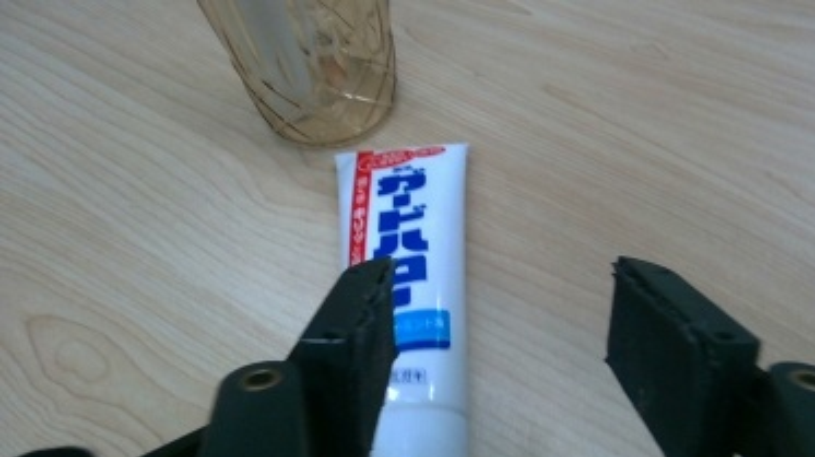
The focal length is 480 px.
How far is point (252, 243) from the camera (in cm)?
20.5
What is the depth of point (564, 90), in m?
0.249
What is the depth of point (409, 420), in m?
0.148
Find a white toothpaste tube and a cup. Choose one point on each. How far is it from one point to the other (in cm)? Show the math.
White toothpaste tube: at (403, 184), depth ≈ 18.9 cm
Cup: at (311, 49), depth ≈ 18.4 cm
Offset across the image ≈ 6.3 cm
Depth offset = 18.9 - 18.4 = 0.5 cm
Straight-line distance = √(offset across the image² + depth offset²) = √(6.3² + 0.5²) = 6.3 cm
